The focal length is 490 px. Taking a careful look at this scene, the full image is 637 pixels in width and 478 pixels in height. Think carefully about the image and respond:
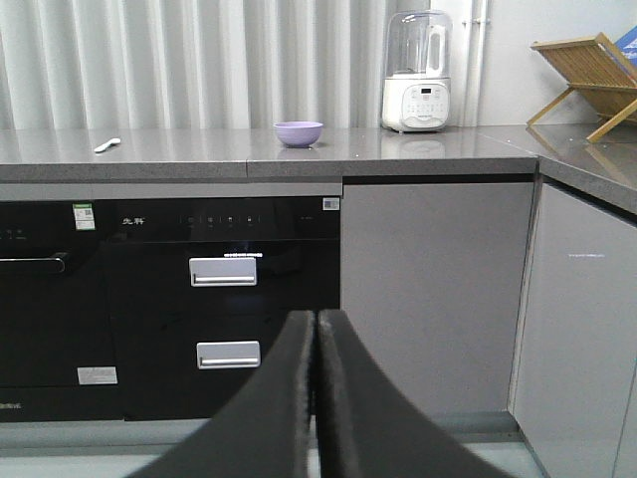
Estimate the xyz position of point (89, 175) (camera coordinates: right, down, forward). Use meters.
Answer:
(-0.524, -0.108, 1.133)

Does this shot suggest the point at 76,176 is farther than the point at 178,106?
No

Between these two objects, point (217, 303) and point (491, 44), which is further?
point (491, 44)

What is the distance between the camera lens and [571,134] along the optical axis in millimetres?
1460

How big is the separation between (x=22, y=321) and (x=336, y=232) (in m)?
0.817

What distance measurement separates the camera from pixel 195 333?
1280 millimetres

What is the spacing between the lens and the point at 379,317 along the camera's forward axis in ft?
4.199

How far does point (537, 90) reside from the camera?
5.637ft

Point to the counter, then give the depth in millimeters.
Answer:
(398, 164), 1144 millimeters

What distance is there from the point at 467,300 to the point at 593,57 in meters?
0.740

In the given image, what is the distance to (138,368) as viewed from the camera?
1.308m

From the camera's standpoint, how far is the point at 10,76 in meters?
1.679

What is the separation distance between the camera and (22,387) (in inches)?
51.51

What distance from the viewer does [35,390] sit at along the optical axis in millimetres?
1314

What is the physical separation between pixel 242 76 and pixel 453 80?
0.716 m

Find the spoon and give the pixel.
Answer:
(107, 145)

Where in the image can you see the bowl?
[299,133]

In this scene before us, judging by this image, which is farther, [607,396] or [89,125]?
[89,125]

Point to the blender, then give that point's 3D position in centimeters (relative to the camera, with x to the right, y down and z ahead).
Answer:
(418,72), at (31.3, -47.6, 156.3)

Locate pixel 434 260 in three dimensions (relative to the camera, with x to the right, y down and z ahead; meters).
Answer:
(0.287, 0.093, 1.231)

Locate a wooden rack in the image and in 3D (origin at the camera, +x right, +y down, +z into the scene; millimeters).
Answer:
(587, 72), at (778, -438, 1447)

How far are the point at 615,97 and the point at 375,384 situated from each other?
1.614 metres
